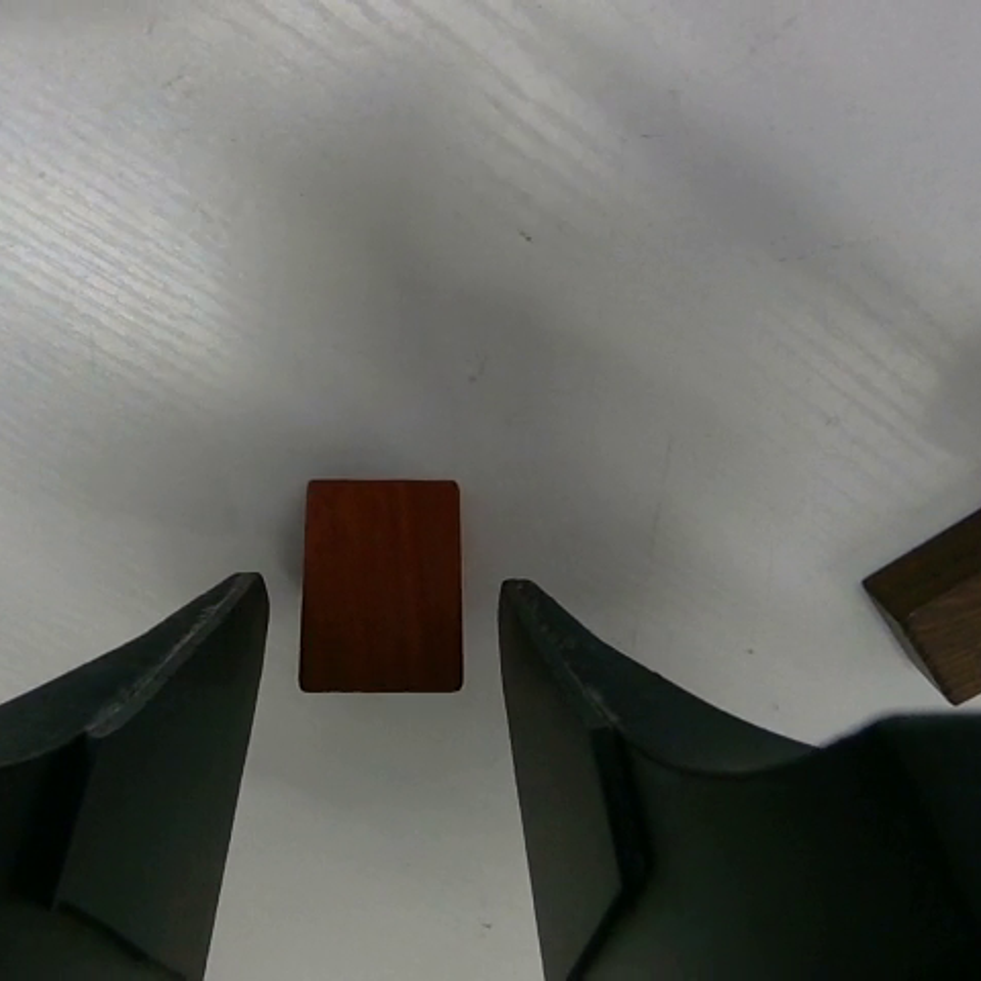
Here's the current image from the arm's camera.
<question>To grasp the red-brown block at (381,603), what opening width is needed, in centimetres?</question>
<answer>2.8 cm.</answer>
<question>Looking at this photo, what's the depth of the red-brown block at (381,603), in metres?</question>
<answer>0.145 m.</answer>
